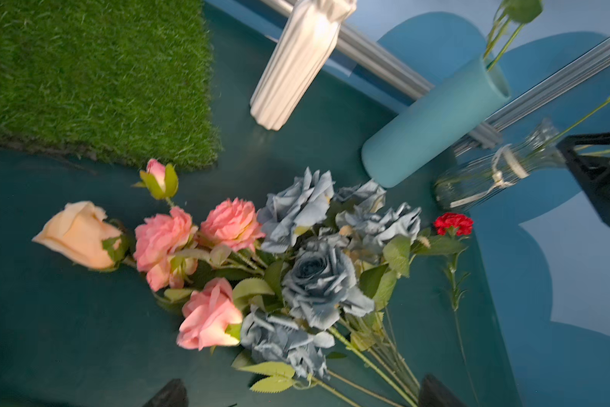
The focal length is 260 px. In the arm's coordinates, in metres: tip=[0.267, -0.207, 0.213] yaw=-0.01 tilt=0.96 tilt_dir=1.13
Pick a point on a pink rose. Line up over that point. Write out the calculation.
Pink rose: at (211, 312)
Where the gripper would land: (197, 356)
Error right in the picture: about -0.004 m
Error up in the picture: about 0.035 m
Picture right, in the arm's axes = (cos(yaw), sin(yaw)) = (cos(-0.01), sin(-0.01)) = (1.000, -0.010)
Picture up, in the arm's axes = (-sin(yaw), cos(yaw)) = (0.010, 1.000)
Move = error right * picture right + error up * picture up = -0.004 * (1.000, -0.010) + 0.035 * (0.010, 1.000) = (-0.004, 0.035) m
New position = tip + move = (0.267, -0.207) + (-0.004, 0.035) = (0.263, -0.172) m
Distance to move = sqrt((-0.004)^2 + 0.035^2) = 0.035 m
Lined up already (within 0.02 m)? 0.035 >= 0.02, so no
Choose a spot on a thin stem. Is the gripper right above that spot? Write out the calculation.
Thin stem: at (351, 383)
Where the gripper would land: (197, 356)
Error right in the picture: about 0.193 m
Error up in the picture: about -0.034 m
Picture right, in the arm's axes = (cos(yaw), sin(yaw)) = (cos(-0.01), sin(-0.01)) = (1.000, -0.010)
Picture up, in the arm's axes = (-sin(yaw), cos(yaw)) = (0.010, 1.000)
Move = error right * picture right + error up * picture up = 0.193 * (1.000, -0.010) + (-0.034) * (0.010, 1.000) = (0.193, -0.036) m
New position = tip + move = (0.267, -0.207) + (0.193, -0.036) = (0.460, -0.243) m
Distance to move = sqrt(0.193^2 + (-0.036)^2) = 0.196 m
Lined up (within 0.02 m)? 0.196 >= 0.02, so no
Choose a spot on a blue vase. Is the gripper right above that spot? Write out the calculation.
Blue vase: at (474, 92)
Where the gripper would land: (197, 356)
Error right in the picture: about 0.258 m
Error up in the picture: about 0.290 m
Picture right, in the arm's axes = (cos(yaw), sin(yaw)) = (cos(-0.01), sin(-0.01)) = (1.000, -0.010)
Picture up, in the arm's axes = (-sin(yaw), cos(yaw)) = (0.010, 1.000)
Move = error right * picture right + error up * picture up = 0.258 * (1.000, -0.010) + 0.290 * (0.010, 1.000) = (0.261, 0.287) m
New position = tip + move = (0.267, -0.207) + (0.261, 0.287) = (0.528, 0.080) m
Distance to move = sqrt(0.261^2 + 0.287^2) = 0.388 m
Lined up (within 0.02 m)? 0.388 >= 0.02, so no
